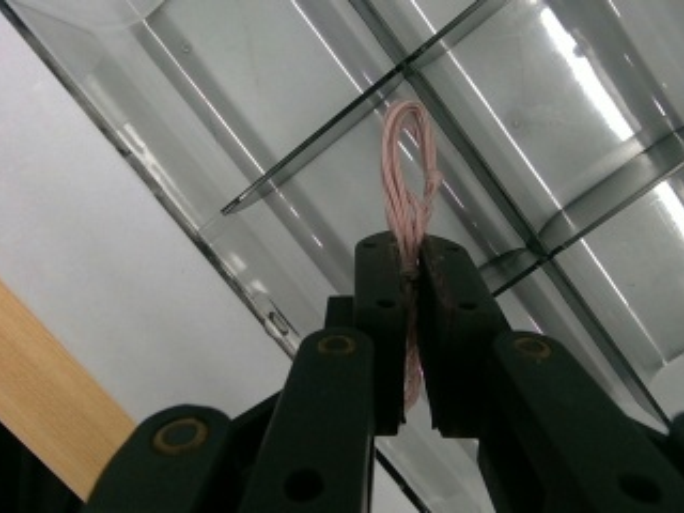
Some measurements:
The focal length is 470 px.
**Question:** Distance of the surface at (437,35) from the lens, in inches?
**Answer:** 4.8 in

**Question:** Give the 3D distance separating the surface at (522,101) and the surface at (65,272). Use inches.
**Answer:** 5.9 in

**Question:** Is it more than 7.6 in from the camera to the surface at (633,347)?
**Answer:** No

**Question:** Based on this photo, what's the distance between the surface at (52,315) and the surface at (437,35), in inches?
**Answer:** 5.9 in

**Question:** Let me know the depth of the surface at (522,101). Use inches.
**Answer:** 5.0 in

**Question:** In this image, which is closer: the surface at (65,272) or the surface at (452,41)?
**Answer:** The surface at (452,41)

